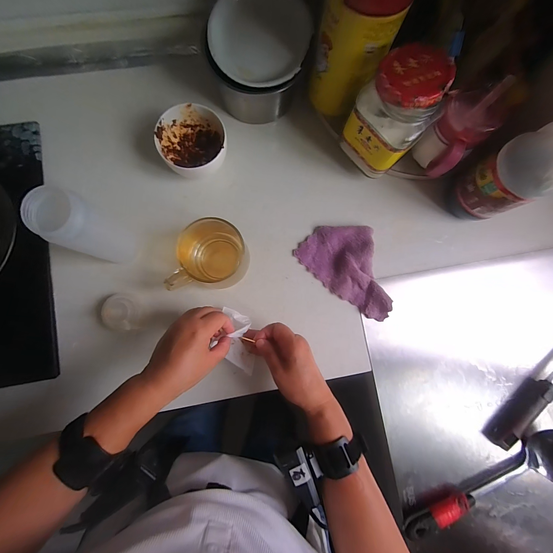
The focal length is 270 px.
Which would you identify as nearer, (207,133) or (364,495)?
(364,495)

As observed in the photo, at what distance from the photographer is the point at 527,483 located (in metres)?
0.421

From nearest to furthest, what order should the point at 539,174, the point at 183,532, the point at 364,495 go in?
the point at 183,532 → the point at 364,495 → the point at 539,174

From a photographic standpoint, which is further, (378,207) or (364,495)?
(378,207)

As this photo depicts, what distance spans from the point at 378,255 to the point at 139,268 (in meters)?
0.391

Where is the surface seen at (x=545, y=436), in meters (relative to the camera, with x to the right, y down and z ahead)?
(0.398, 0.236, 0.397)

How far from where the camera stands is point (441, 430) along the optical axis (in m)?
0.423

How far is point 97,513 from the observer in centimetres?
25.7

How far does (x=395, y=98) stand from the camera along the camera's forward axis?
0.309 meters

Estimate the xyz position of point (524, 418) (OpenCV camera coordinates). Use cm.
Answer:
(38.5, 22.0, 41.7)

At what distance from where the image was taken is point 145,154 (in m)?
0.448

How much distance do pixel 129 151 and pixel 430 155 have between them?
48.8cm

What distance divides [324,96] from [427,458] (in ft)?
1.930

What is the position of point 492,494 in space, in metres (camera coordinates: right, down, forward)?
(0.332, 0.335, 0.412)

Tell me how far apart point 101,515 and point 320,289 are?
0.363 metres

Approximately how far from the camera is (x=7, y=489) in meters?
0.234

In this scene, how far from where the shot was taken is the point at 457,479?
414 millimetres

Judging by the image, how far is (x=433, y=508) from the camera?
39.5 cm

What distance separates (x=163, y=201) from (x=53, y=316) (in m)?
0.238

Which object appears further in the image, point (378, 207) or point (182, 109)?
point (378, 207)

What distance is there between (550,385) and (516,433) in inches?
3.60

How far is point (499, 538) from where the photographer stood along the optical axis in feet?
1.336

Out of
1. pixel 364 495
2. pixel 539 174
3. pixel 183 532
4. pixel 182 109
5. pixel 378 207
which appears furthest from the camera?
pixel 378 207
